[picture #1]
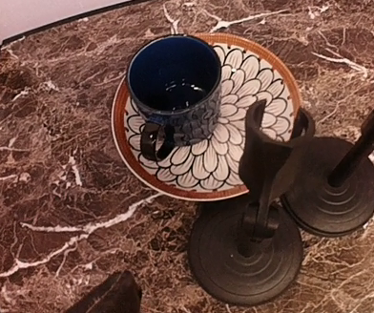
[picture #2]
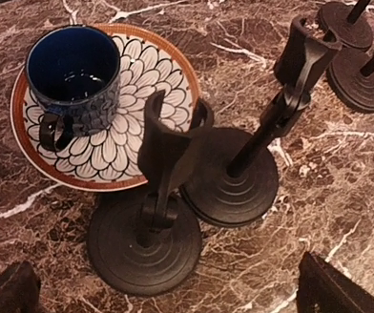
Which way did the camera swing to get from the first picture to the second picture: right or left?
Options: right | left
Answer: right
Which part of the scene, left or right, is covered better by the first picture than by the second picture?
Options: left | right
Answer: left
